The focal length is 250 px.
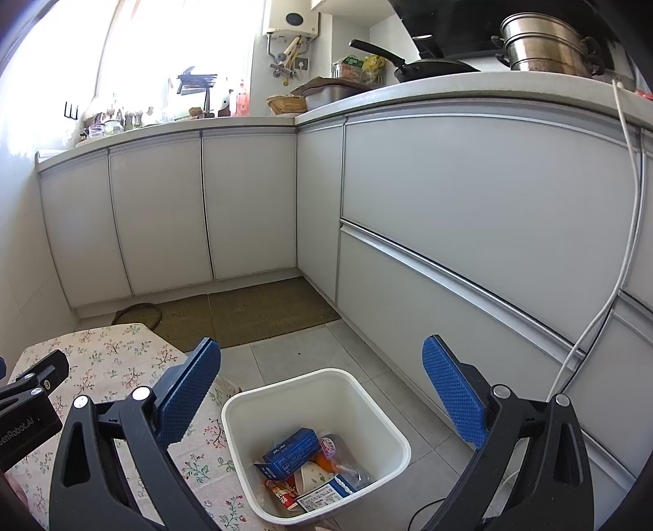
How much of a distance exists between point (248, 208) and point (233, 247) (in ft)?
0.585

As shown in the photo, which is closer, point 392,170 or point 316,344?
point 392,170

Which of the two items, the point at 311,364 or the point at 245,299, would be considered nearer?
the point at 311,364

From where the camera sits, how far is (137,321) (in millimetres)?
865

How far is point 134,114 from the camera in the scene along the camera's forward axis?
0.983 m

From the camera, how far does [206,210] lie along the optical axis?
92.7 centimetres

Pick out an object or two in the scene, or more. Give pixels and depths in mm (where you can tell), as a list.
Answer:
- steel pot (551, 45)
- blue carton (292, 451): 373 mm
- white cable (604, 311)
- white trash bin (340, 408): 428 mm

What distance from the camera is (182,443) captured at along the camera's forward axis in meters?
0.251

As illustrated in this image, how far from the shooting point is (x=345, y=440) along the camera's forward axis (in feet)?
1.450

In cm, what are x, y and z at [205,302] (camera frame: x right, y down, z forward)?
(-51.8, 14.6, 103.6)

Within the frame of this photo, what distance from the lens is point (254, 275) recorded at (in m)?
1.161

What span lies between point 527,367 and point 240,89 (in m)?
1.801

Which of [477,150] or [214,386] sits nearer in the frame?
[477,150]

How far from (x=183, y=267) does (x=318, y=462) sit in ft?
2.996

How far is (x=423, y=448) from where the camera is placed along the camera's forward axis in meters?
0.472

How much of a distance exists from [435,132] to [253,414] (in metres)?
0.608

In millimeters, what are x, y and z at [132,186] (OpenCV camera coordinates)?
(-734, -326, 736)

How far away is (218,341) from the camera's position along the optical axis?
831 millimetres
